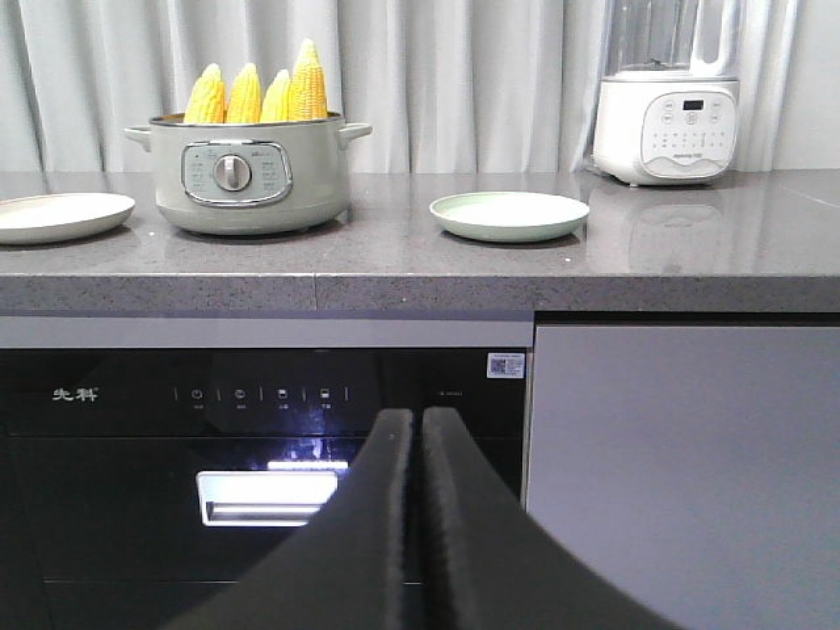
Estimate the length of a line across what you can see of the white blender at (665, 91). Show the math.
Real span: about 21.0 cm
Edge pixels: (600, 90), (736, 93)
Apparent span = sqrt((736 - 600)^2 + (93 - 90)^2) = 136 px
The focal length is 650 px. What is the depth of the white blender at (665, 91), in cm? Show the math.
Distance = focal length * real span / apparent span = 650 * 21.0 / 136 = 100.4 cm
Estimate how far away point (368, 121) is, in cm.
125.2
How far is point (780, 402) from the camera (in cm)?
70.8
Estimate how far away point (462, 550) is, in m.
0.074
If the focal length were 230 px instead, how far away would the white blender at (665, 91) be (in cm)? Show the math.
Distance = focal length * real span / apparent span = 230 * 21.0 / 136 = 35.5 cm
